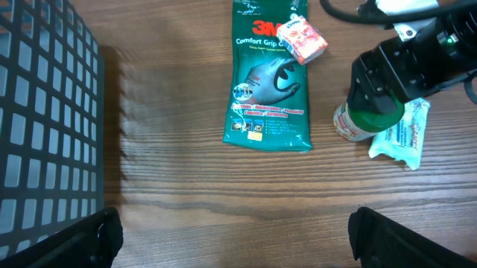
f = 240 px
Q: Would you say the grey basket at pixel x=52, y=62 is less than 0.7 m from the gripper's fingertips?
(A) No (B) Yes
A: (B) Yes
